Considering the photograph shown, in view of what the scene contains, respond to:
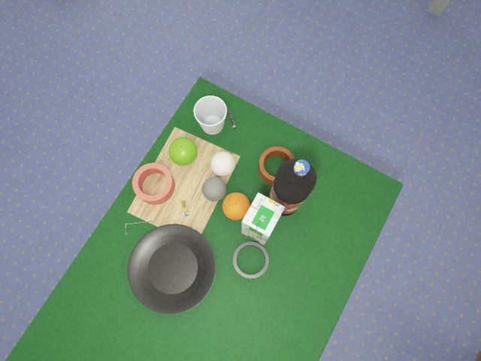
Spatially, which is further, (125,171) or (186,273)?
(125,171)

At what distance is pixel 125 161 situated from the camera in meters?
1.71

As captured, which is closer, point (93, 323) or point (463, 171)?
point (93, 323)

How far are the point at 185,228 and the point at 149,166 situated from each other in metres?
0.19

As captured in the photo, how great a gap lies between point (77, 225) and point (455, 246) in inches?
64.51

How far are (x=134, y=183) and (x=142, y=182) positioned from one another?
43 mm

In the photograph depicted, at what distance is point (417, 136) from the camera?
5.728 feet

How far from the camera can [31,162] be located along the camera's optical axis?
170.8 centimetres

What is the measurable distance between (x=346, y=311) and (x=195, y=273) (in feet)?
2.76

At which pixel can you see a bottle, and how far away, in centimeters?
(293,184), 77.9 centimeters

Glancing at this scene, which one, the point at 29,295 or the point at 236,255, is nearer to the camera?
the point at 236,255

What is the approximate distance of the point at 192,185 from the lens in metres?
1.05

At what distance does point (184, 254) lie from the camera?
99.6cm

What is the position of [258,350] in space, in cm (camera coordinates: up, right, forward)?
(-42.7, 4.4, 93.8)

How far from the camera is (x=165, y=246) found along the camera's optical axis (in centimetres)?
100.2

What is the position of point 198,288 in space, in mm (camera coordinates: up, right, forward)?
(-278, -110, 967)

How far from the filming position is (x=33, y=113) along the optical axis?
177.3 cm

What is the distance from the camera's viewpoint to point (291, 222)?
3.362ft
